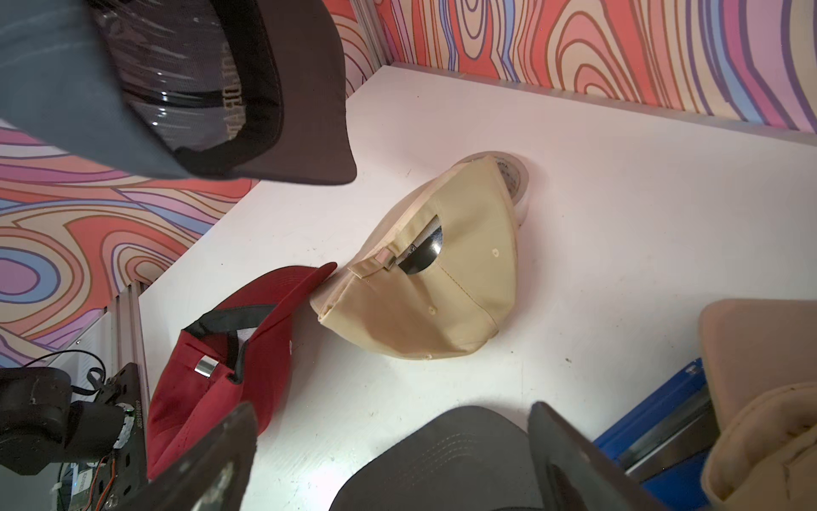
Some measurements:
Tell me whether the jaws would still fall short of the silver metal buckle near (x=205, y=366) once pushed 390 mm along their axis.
no
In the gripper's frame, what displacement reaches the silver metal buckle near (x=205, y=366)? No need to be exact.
22 cm left, 17 cm down and 18 cm forward
